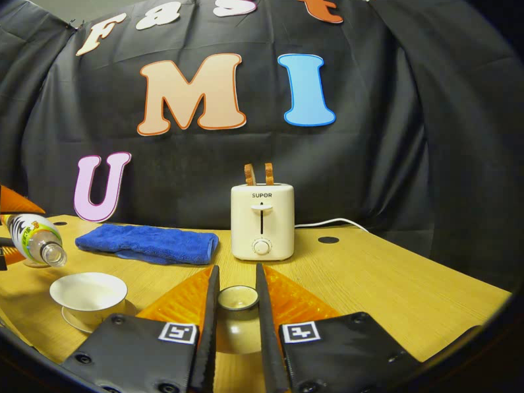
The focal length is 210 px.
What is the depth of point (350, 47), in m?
0.57
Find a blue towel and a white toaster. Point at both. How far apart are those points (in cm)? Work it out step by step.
Blue towel: at (149, 244), depth ≈ 38.9 cm
White toaster: at (261, 202), depth ≈ 38.7 cm
Offset across the image ≈ 24.9 cm
Depth offset = 38.9 − 38.7 = 0.2 cm
Straight-line distance = √(offset across the image² + depth offset²) = √(24.9² + 0.2²) = 24.9 cm
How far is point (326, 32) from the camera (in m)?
0.58
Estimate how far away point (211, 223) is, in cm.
68.6
